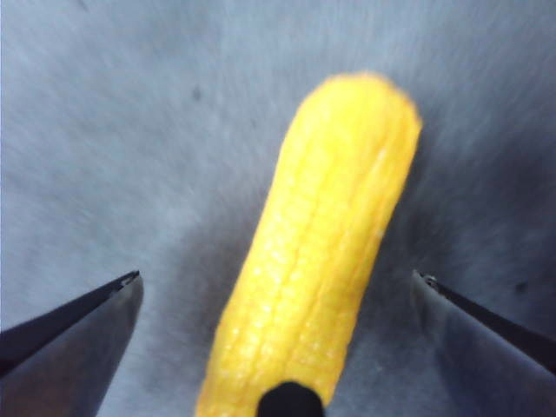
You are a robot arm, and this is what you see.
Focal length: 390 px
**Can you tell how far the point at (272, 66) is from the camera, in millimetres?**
It's 160 millimetres away.

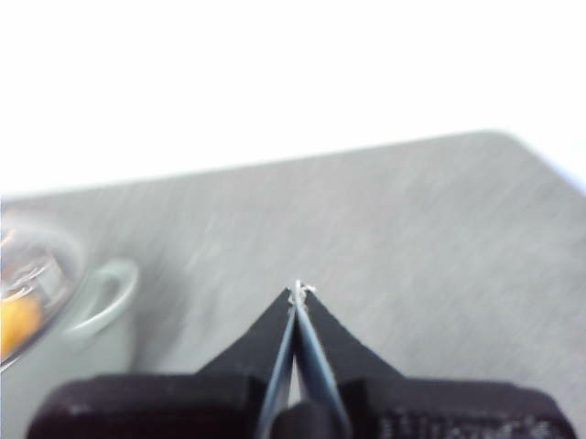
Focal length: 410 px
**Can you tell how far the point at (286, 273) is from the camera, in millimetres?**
It's 507 millimetres away.

